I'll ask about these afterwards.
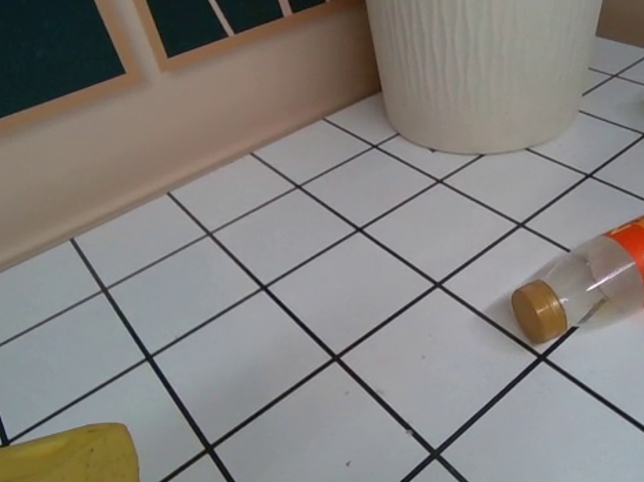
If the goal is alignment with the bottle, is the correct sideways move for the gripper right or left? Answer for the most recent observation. Right
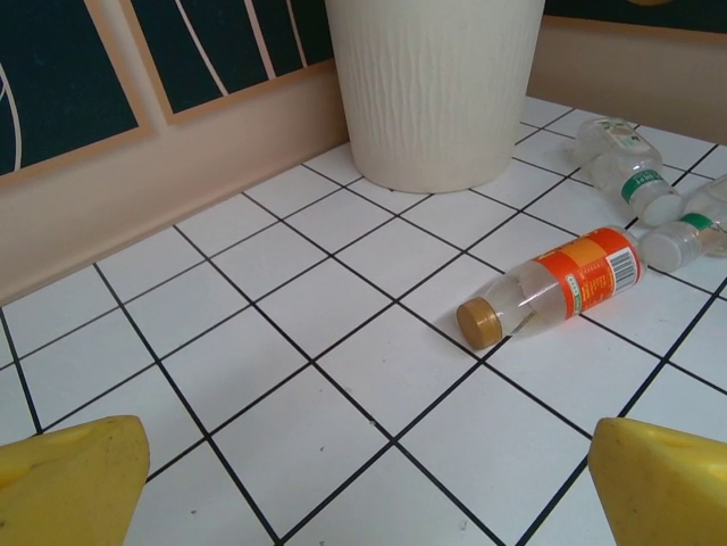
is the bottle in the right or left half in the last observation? Right
